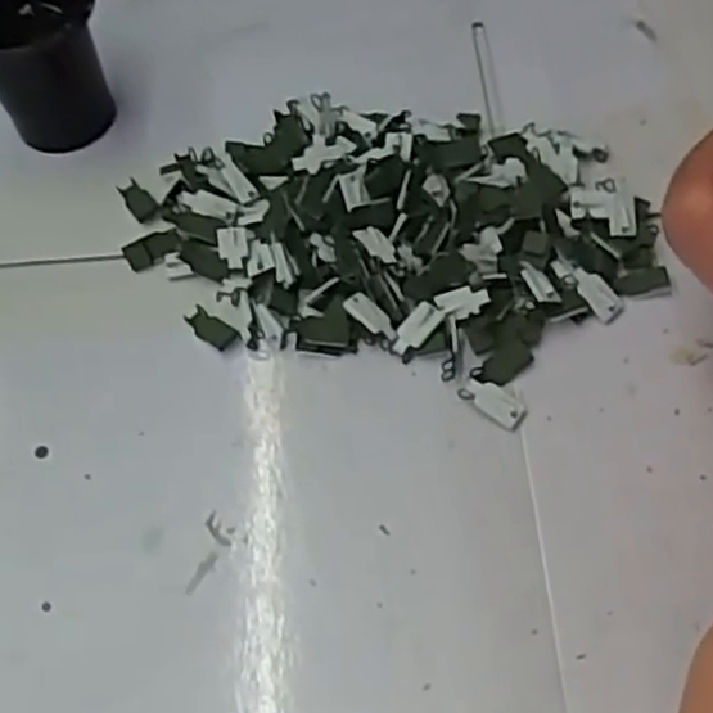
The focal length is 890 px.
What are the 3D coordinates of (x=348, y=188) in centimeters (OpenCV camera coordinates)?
(-0.2, -4.1, 22.2)

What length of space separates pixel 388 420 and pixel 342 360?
0.063 ft

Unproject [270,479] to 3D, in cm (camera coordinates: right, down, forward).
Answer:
(-1.9, 2.7, 19.6)

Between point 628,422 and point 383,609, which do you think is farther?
point 628,422

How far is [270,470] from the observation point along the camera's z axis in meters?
0.197

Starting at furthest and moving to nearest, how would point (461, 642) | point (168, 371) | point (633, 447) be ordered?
1. point (168, 371)
2. point (633, 447)
3. point (461, 642)

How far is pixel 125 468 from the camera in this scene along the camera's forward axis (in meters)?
0.201

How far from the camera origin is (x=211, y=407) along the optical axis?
0.208 meters

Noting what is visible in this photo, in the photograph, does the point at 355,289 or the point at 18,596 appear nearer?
the point at 18,596

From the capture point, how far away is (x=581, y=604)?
0.575ft

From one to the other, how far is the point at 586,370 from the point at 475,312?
1.14 inches

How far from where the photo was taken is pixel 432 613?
176mm

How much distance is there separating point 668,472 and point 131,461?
0.119 metres

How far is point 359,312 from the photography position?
21.0 cm

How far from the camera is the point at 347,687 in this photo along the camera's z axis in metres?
0.169

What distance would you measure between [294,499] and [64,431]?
0.057 meters

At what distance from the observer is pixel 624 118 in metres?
0.246

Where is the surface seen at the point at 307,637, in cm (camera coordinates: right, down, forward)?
(-1.0, 5.6, 17.5)

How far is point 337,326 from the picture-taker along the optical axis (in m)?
0.213

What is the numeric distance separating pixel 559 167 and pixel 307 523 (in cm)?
11.2

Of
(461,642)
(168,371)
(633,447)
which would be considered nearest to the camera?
(461,642)

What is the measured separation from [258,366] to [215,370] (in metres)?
0.011

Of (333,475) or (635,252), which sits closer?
(333,475)
